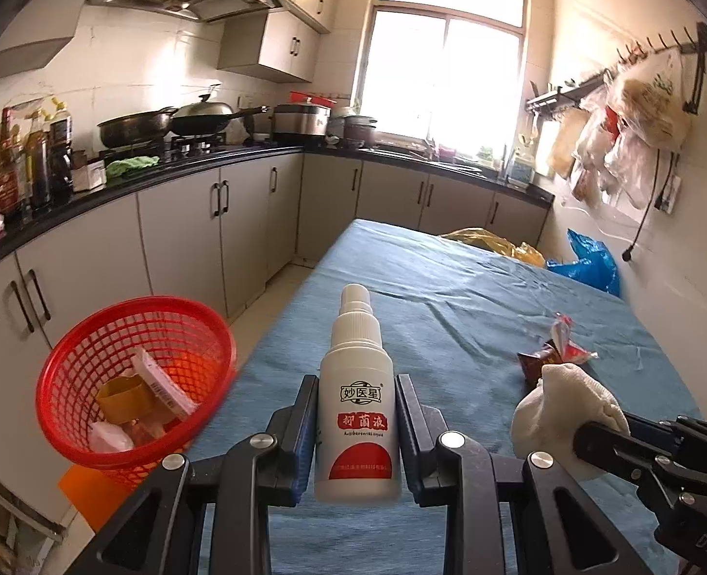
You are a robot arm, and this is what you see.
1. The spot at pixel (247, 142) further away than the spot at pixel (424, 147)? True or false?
False
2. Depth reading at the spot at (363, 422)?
9.0 centimeters
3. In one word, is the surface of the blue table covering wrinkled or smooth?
Wrinkled
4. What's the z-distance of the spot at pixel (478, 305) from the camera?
37.4 centimeters
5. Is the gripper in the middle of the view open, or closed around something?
The gripper is closed around a white spray bottle.
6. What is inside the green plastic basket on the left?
The basket is red, and it holds some discarded packaging.
